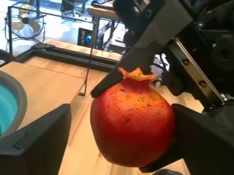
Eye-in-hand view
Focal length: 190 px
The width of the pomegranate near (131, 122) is 1.6 inches.
